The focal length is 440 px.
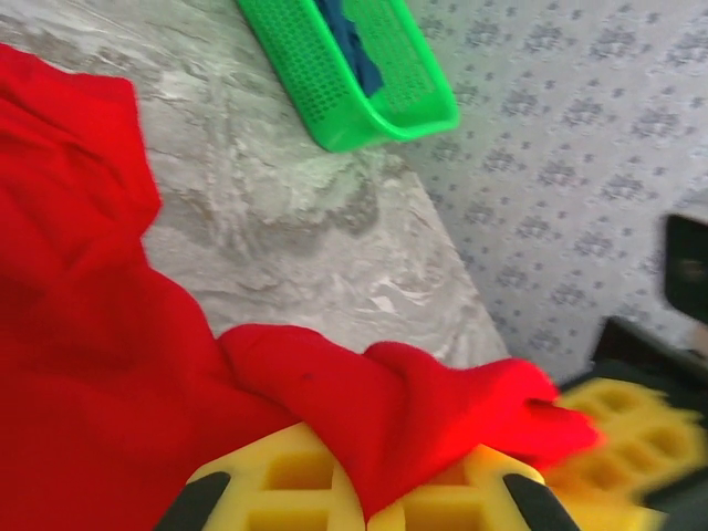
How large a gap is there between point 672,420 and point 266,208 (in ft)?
1.128

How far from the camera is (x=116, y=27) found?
0.359 metres

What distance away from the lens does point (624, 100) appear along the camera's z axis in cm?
55.7

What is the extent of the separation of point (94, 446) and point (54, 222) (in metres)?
0.120

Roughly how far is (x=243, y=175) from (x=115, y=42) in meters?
0.145

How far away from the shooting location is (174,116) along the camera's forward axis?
0.368 metres

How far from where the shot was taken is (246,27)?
1.602 feet

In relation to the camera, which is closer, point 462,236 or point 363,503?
point 363,503

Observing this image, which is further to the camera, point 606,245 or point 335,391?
point 606,245

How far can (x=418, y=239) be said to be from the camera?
23.30 inches

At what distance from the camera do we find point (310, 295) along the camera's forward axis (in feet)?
1.331

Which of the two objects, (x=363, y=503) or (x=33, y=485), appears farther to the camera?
(x=33, y=485)

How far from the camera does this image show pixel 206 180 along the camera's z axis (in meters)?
0.367

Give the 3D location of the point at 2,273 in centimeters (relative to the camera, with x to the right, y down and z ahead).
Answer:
(-17.3, 0.4, 20.8)

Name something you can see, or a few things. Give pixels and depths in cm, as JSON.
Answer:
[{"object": "red cloth", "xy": [420, 420], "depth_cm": 7.5}]

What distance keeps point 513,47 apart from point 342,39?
0.847 feet

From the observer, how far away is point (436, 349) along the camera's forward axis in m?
0.524

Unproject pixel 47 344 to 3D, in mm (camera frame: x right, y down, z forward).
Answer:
(-156, 39, 214)
